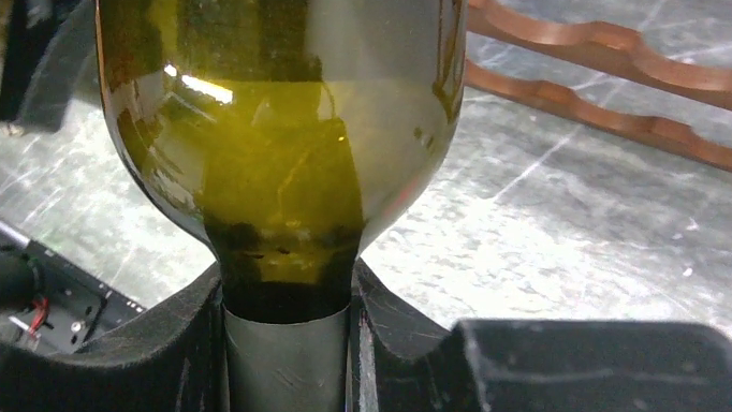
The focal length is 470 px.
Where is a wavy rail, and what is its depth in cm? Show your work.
Location: (598, 45)
Opposite edges: (609, 73), (623, 27)
Size in the image = √((623 - 609)² + (73 - 27)²) = 48 px
True size ≈ 3.2 cm
Distance from the camera = focal length × true size / size in the image = 470 × 3.2 / 48 = 31.3 cm
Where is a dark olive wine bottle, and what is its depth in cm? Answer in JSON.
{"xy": [281, 54], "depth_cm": 7.5}
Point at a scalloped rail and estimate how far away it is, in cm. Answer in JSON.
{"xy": [655, 131], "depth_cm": 38.1}
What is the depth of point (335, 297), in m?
0.10
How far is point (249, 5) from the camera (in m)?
0.07
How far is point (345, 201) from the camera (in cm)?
8.7
